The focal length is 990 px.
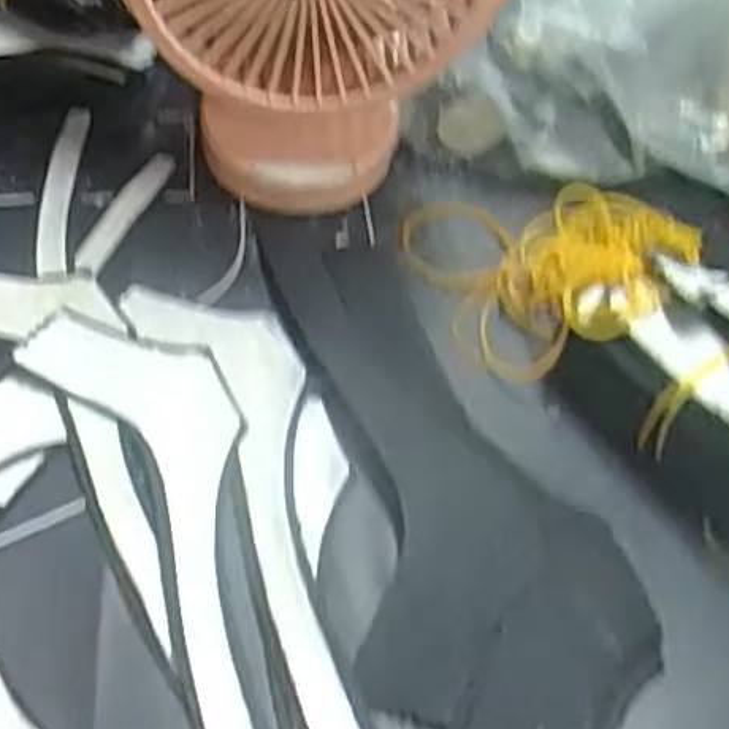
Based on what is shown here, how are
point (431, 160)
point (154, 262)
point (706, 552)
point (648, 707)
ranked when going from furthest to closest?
point (431, 160) → point (154, 262) → point (706, 552) → point (648, 707)

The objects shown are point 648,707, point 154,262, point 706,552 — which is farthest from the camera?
point 154,262

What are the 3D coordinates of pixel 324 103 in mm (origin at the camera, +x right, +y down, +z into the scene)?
(-14, -93, 349)

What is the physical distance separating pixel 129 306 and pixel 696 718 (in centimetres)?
21.0

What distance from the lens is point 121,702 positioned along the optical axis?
0.887 ft

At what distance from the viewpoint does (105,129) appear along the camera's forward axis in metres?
0.413

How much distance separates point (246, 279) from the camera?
0.361m

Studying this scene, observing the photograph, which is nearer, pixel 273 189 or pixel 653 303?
pixel 653 303

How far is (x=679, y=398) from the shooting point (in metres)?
0.314

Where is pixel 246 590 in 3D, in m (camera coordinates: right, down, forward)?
(-0.034, 0.064, 0.292)

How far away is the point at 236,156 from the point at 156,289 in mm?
63

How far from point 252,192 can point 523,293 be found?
109mm

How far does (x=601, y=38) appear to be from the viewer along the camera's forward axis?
0.364 meters

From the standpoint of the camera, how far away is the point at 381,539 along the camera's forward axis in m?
0.304

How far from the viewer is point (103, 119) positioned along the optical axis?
0.411 m

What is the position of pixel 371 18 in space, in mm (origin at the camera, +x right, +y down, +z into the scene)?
(3, -118, 331)

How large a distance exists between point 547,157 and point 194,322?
0.162 metres

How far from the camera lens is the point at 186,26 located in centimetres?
33.2

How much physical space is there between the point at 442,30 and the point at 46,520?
203 mm

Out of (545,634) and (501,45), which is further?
(501,45)

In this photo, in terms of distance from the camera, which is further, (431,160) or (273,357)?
(431,160)

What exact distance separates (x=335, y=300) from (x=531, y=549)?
0.108m

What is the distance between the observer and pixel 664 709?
0.937 ft
